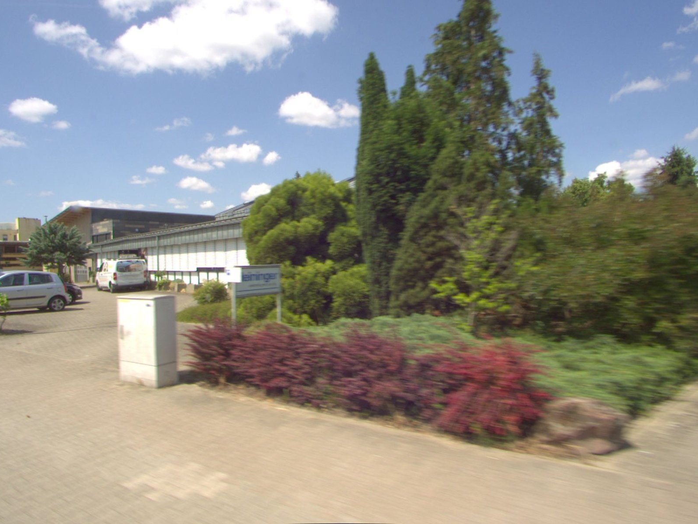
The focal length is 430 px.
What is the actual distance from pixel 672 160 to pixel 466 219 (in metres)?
51.2

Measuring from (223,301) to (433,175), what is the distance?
756cm

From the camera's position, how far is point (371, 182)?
794cm

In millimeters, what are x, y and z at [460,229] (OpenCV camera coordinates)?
(1759, -495, 6795)

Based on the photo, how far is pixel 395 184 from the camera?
30.2 ft

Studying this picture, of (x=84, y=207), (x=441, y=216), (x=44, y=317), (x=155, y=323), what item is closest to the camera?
(x=155, y=323)

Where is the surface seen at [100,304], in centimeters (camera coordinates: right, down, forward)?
(-1043, 171, 1767)

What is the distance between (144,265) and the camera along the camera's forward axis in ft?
82.6

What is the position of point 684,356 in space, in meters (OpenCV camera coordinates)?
(4.40, 1.19, 5.71)

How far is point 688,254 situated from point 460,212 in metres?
2.96

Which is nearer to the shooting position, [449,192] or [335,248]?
[449,192]

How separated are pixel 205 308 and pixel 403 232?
6.65 metres

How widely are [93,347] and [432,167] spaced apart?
718 centimetres

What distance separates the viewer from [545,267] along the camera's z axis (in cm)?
628

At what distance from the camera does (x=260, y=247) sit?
9.70 metres

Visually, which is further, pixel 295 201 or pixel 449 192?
pixel 295 201

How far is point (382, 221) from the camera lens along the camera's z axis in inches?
321

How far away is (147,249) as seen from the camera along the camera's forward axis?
2839 centimetres

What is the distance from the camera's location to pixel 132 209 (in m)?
58.1

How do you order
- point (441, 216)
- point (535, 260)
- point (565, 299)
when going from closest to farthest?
point (565, 299), point (535, 260), point (441, 216)

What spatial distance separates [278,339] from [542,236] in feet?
13.1

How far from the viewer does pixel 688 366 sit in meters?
5.33

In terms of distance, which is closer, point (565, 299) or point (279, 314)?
point (565, 299)
